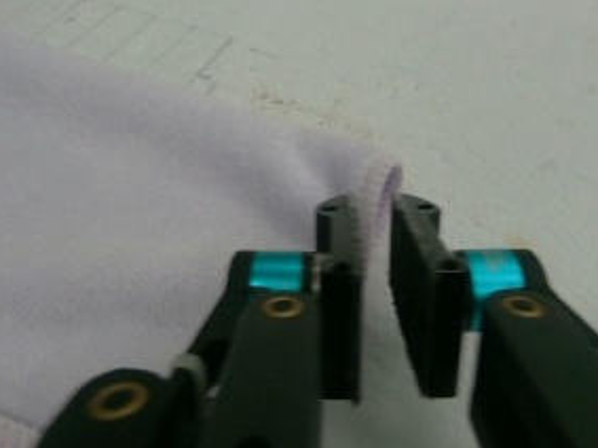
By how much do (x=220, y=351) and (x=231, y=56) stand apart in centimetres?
13.7

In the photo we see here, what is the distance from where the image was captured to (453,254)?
0.08 metres

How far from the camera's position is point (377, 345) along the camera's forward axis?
10.3 cm

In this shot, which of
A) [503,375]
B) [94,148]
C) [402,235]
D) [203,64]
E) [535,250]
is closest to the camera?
[503,375]

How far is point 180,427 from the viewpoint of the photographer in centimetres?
5.5

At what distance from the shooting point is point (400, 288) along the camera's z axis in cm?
9.0

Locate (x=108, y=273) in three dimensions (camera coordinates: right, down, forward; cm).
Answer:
(-5.2, 1.4, 12.8)

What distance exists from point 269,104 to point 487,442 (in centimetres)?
12.5

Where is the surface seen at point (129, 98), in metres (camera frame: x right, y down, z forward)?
(-0.058, -0.044, 0.162)

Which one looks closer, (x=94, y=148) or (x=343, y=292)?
(x=343, y=292)

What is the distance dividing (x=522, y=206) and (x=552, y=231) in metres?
0.01

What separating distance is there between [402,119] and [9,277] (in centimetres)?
12.6

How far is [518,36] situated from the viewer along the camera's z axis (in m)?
0.17

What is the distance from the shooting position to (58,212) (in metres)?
0.14

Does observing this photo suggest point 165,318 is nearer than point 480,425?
No

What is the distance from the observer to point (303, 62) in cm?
17.1

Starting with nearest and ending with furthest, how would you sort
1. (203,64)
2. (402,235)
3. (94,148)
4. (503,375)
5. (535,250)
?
(503,375) < (402,235) < (535,250) < (94,148) < (203,64)

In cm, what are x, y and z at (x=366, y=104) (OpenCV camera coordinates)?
(2.3, -4.1, 15.6)

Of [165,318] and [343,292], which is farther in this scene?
[165,318]

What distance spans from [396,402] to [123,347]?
6.7 centimetres

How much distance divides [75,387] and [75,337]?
0.042ft

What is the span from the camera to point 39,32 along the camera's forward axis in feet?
0.64

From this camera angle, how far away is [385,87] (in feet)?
0.53
